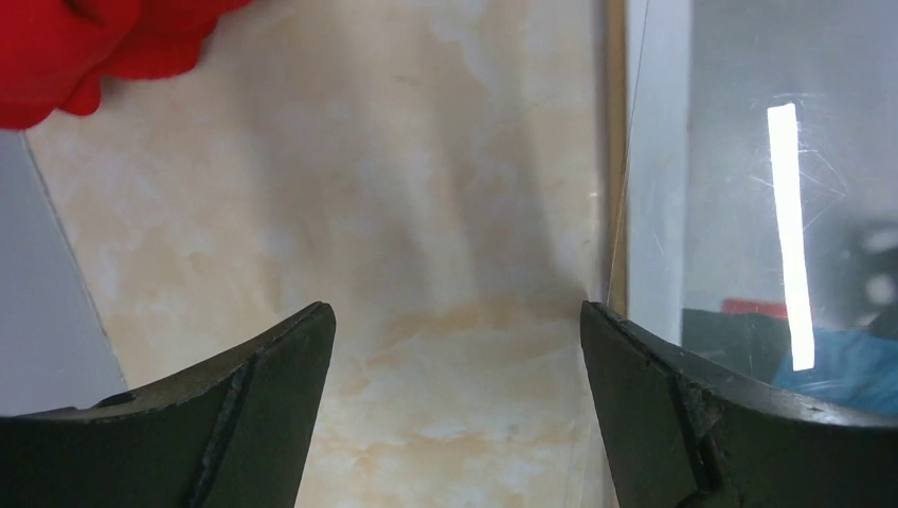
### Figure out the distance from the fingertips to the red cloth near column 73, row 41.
That's about 12 cm.

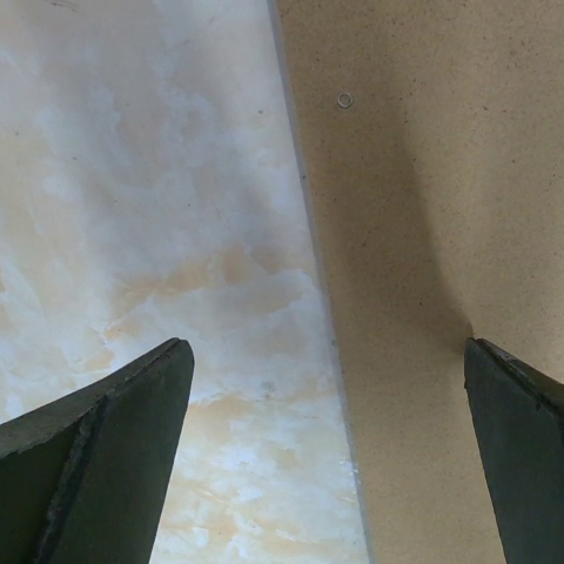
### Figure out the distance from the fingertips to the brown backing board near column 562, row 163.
That's about 8 cm.

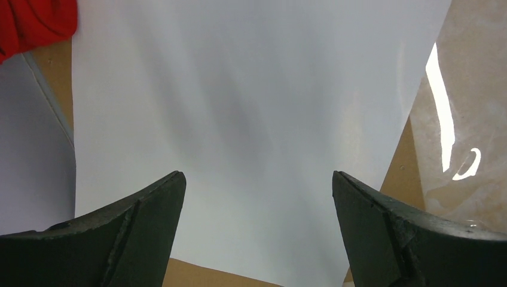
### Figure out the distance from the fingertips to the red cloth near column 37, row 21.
That's about 21 cm.

